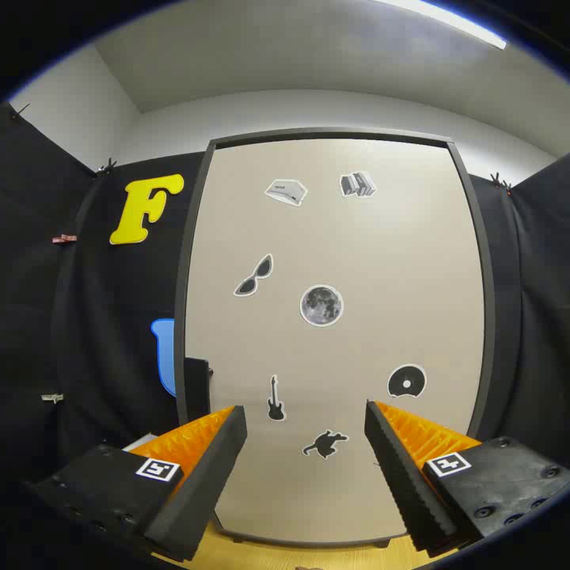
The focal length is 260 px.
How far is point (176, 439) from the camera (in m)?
0.093
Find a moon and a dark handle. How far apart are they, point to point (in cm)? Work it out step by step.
Moon: pixel (321, 305), depth ≈ 26.3 cm
Dark handle: pixel (197, 388), depth ≈ 26.1 cm
Gap across the image ≈ 17.7 cm
Depth gap = 26.3 - 26.1 = 0.2 cm
Distance = √(gap across the image² + depth gap²) = √(17.7² + 0.2²) = 17.7 cm
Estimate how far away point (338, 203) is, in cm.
27.9
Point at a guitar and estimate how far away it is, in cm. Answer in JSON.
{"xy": [273, 403], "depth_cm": 25.3}
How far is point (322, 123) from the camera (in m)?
0.921
